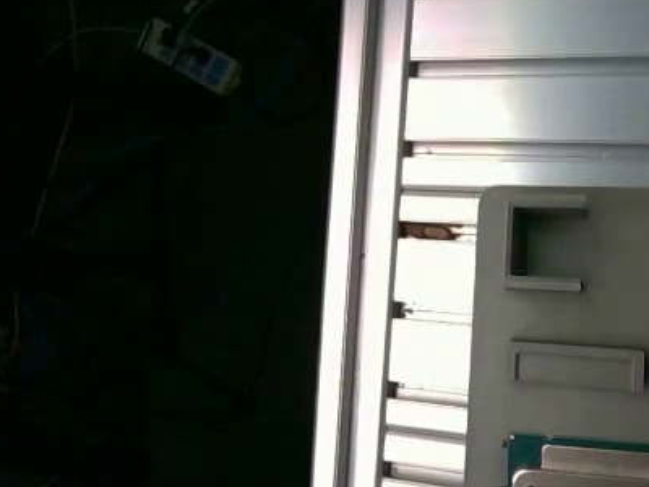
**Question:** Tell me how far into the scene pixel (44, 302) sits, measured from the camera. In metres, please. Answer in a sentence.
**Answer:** The z-distance from the camera to pixel (44, 302) is 1.429 metres.

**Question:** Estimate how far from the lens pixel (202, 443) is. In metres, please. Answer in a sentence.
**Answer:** From the lens, pixel (202, 443) is about 1.272 metres away.

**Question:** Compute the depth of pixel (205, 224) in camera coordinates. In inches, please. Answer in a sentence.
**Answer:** Relative to the camera, pixel (205, 224) sits at a depth of 50.8 inches.

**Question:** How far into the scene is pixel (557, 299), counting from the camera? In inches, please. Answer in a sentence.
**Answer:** The camera is separated from pixel (557, 299) by 11.1 inches.

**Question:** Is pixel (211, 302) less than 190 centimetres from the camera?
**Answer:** yep

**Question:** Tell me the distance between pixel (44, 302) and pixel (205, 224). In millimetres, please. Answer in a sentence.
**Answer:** Between pixel (44, 302) and pixel (205, 224), the distance is 426 millimetres.

